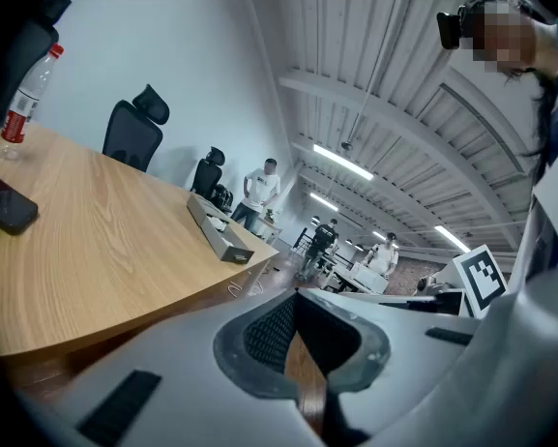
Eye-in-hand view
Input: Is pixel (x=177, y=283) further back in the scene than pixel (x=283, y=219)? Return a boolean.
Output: False
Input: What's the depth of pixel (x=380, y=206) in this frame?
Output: Looks like 13.5 feet.
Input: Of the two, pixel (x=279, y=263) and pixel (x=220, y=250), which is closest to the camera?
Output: It's pixel (x=220, y=250).
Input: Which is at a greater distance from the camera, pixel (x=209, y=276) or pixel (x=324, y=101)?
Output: Pixel (x=324, y=101) is further.
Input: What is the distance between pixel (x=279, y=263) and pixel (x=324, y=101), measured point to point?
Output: Looks like 11.6 feet.
